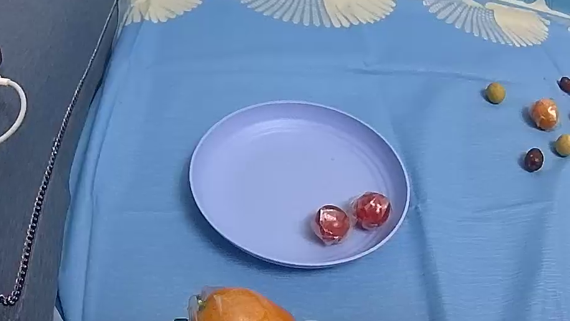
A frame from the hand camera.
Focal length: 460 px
Q1. Is the breadth of the lilac plate located at [278, 161] smaller than 40 cm? Answer yes or no.
A1. Yes

Q2. From the camera's point of view, which is nearer: the lilac plate located at [278, 161] or the blue bedsheet located at [488, 270]? Use a full sentence.
A2. The lilac plate located at [278, 161] and the blue bedsheet located at [488, 270] differ in depth, and the closer of them is the blue bedsheet.

